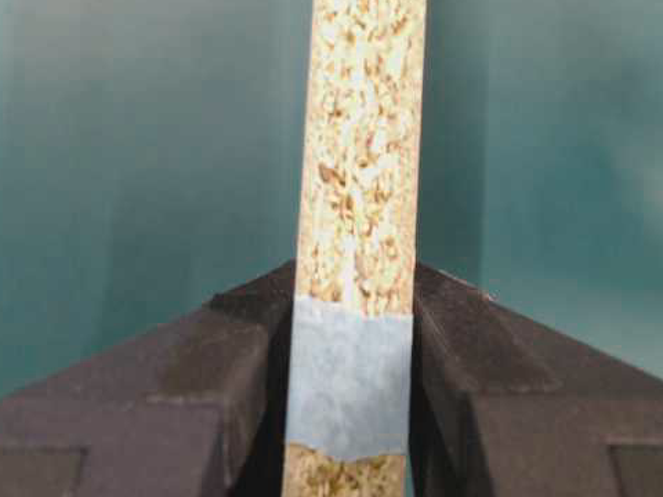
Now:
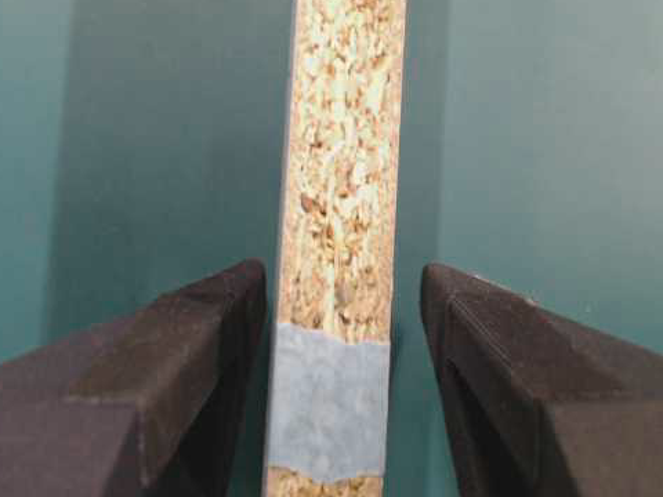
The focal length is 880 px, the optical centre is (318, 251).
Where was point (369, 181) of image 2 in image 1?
moved
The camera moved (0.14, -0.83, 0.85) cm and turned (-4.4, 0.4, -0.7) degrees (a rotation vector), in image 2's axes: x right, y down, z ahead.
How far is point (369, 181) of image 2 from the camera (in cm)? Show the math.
In image 1: it moved, so can't triangulate
Depth ≈ 8.8 cm
